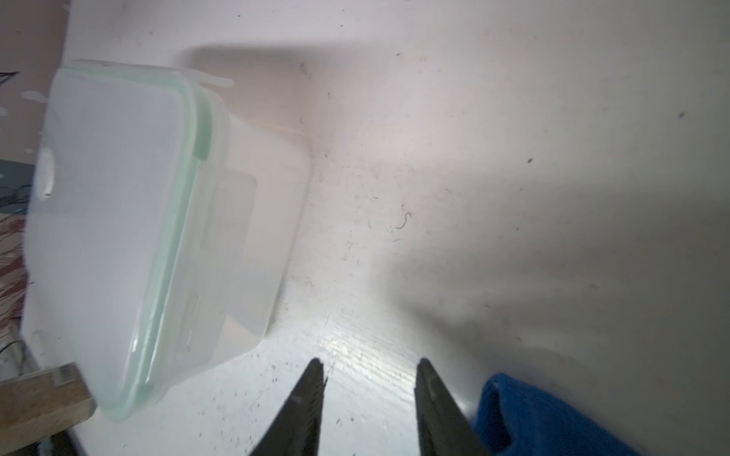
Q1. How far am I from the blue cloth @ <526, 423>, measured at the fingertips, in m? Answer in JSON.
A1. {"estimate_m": 0.060}

